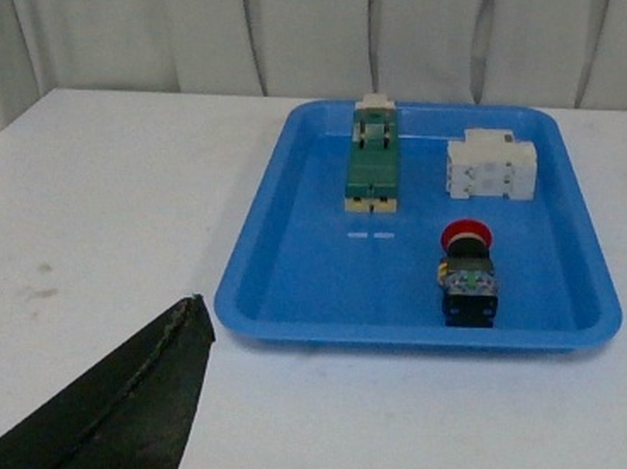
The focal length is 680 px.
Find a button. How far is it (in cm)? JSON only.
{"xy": [466, 272], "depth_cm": 45.8}
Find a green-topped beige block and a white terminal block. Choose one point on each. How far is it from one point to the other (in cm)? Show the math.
Green-topped beige block: pixel (372, 169), depth ≈ 57.7 cm
White terminal block: pixel (486, 165), depth ≈ 57.7 cm
Gap across the image ≈ 9.6 cm
Depth gap = 57.7 - 57.7 = 0.0 cm
Total distance = sqrt(gap across the image^2 + depth gap^2) = sqrt(9.6^2 + 0.0^2) = 9.6 cm
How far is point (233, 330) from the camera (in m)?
0.411
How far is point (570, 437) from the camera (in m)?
0.387
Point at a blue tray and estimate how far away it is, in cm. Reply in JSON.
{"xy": [313, 286], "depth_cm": 49.2}
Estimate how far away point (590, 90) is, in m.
0.741
